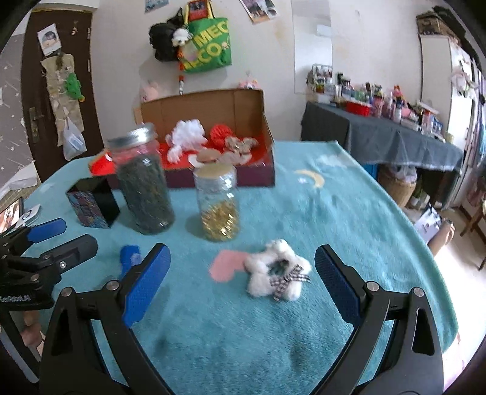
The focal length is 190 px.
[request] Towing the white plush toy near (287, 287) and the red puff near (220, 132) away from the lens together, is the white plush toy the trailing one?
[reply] yes
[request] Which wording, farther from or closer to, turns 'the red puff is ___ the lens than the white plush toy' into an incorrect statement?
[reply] closer to
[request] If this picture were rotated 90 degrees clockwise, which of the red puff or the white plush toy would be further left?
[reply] the white plush toy
